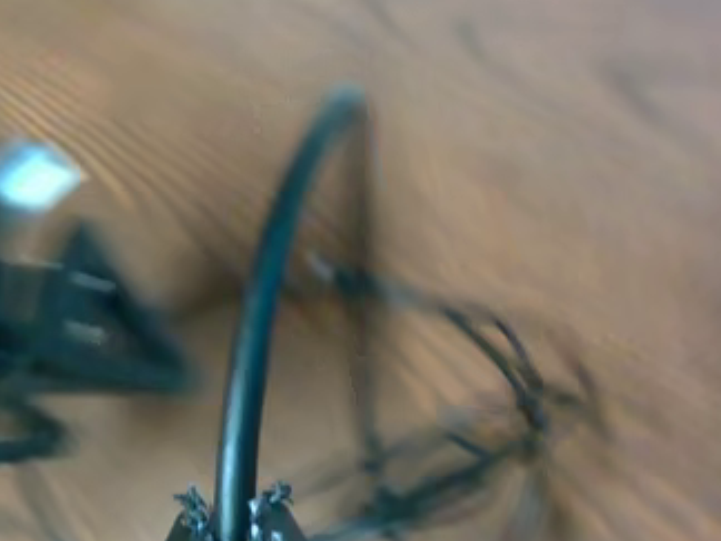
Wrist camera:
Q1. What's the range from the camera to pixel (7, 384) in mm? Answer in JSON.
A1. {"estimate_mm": 222}

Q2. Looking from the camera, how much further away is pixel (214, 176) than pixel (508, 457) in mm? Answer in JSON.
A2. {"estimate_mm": 130}

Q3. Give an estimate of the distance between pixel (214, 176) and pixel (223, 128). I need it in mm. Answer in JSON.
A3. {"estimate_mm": 45}

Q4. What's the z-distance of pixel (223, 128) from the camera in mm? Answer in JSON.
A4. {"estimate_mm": 523}

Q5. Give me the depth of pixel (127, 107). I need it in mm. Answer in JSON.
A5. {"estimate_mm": 555}

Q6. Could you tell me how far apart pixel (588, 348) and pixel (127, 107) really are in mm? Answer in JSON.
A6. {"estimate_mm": 378}

